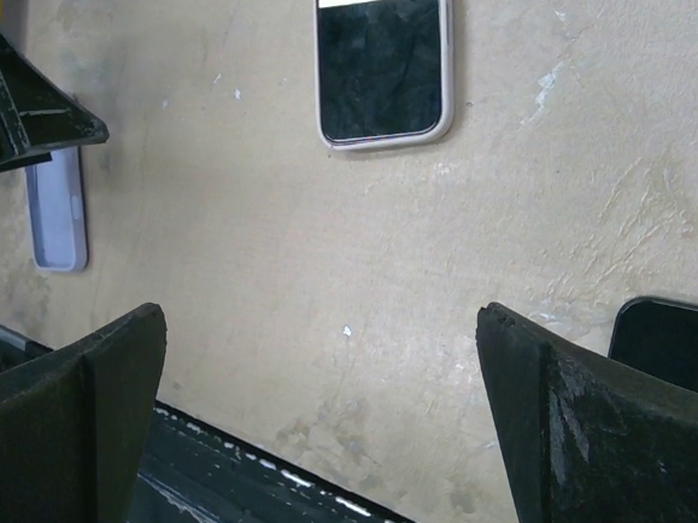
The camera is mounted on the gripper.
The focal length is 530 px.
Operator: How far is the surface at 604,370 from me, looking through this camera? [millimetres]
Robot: Around 96 millimetres.
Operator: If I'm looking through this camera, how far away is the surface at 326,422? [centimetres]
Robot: The camera is 31.7 centimetres from the surface at 326,422.
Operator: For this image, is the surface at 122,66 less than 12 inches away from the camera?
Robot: No.
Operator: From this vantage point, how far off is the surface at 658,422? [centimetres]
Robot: Its depth is about 7.1 centimetres.
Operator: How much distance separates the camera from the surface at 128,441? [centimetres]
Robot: Roughly 11.7 centimetres.
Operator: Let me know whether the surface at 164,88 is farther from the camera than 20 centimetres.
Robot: Yes.
